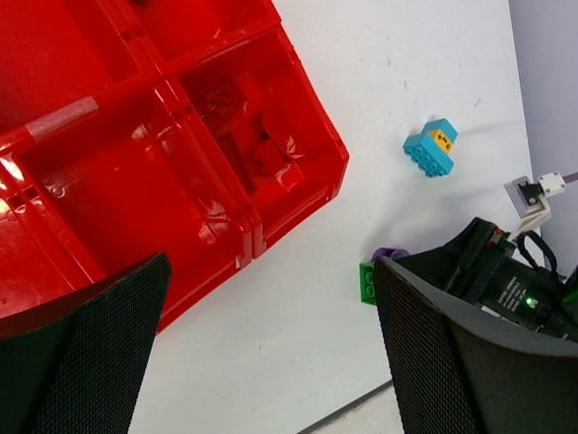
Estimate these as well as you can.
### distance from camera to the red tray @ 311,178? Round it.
approx. 42 centimeters

